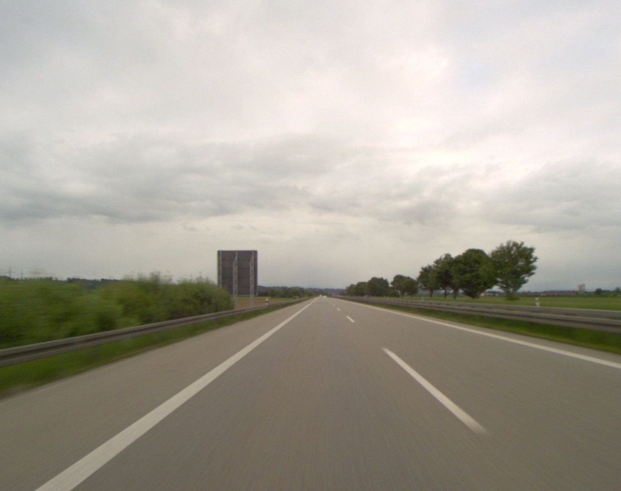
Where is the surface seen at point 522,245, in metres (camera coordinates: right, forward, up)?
(32.78, 63.38, -0.16)

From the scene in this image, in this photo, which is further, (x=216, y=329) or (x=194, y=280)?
(x=194, y=280)

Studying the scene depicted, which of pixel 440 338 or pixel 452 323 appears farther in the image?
pixel 452 323

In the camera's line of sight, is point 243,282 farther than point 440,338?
Yes

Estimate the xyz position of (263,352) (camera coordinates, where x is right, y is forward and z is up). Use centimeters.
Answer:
(-137, 1183, -315)

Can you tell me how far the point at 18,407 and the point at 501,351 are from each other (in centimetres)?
1065

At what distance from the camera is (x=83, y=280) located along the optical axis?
1684 centimetres

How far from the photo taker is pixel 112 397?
7039 millimetres

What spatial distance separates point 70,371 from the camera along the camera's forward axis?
884 centimetres

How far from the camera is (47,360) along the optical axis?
828 cm

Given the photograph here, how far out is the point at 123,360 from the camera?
1084 cm

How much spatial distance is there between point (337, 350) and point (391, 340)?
2.70 metres

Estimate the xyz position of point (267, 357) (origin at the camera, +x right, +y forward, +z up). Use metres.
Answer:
(-1.14, 10.79, -3.01)

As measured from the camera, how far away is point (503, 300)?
52.8 m

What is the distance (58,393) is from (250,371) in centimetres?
363

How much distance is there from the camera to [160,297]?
76.3 ft

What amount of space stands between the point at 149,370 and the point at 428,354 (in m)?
6.95

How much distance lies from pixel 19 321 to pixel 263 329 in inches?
386

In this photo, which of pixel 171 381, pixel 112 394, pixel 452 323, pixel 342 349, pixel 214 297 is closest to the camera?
pixel 112 394

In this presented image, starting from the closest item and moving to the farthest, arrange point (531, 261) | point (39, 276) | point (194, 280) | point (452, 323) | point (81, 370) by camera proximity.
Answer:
point (81, 370)
point (39, 276)
point (452, 323)
point (194, 280)
point (531, 261)

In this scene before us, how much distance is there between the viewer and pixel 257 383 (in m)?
7.64

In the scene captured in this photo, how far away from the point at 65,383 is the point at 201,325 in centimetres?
1107

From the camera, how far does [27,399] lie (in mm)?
7055
